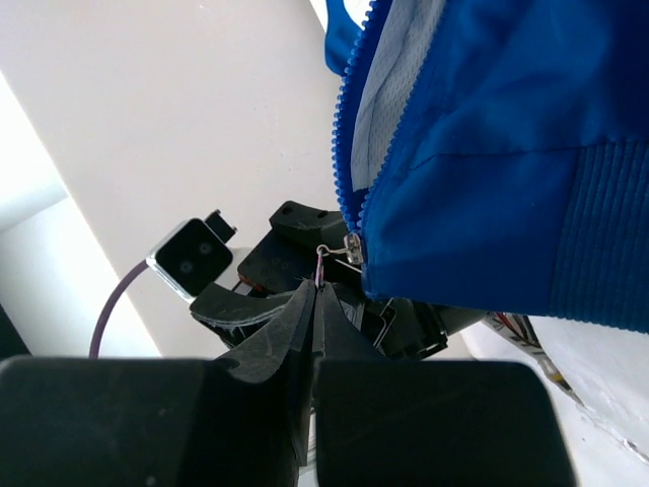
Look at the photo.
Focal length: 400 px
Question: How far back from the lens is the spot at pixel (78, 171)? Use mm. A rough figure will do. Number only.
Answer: 717

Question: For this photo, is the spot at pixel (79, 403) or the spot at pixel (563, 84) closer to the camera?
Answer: spot at pixel (79, 403)

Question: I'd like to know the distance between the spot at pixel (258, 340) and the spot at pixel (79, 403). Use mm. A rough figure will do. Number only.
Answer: 60

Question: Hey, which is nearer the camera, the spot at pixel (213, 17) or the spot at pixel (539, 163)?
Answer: spot at pixel (539, 163)

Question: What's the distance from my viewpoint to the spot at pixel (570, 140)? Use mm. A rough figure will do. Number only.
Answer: 121

